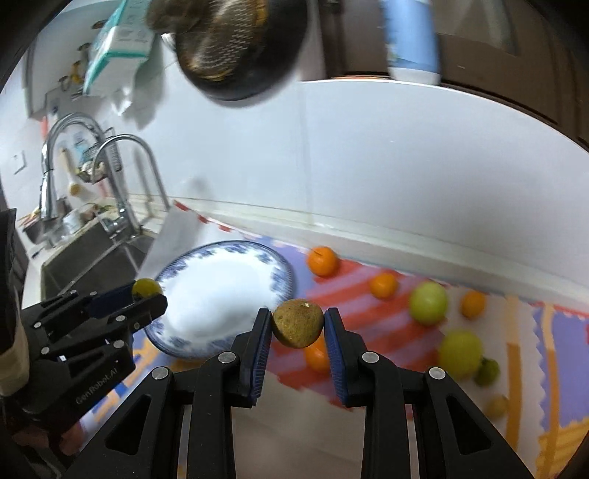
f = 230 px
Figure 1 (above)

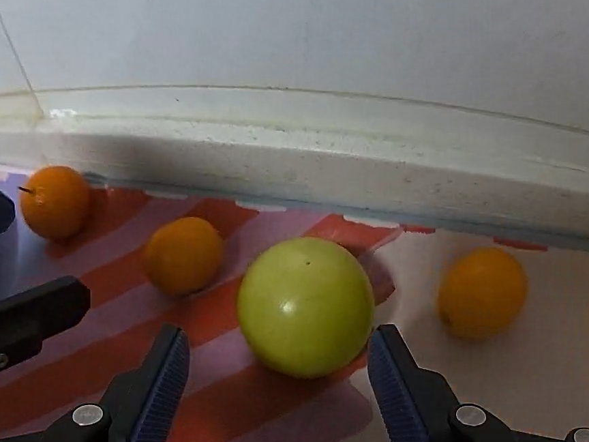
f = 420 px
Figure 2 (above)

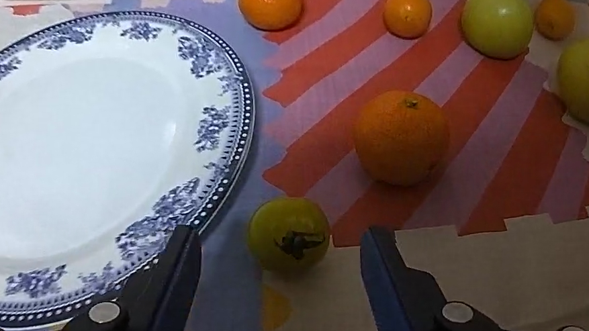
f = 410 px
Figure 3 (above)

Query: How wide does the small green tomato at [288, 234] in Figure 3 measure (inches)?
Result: 1.2 inches
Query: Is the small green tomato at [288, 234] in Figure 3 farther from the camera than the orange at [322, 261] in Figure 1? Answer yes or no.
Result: no
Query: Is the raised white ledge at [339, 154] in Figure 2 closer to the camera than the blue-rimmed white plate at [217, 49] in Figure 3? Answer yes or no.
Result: yes
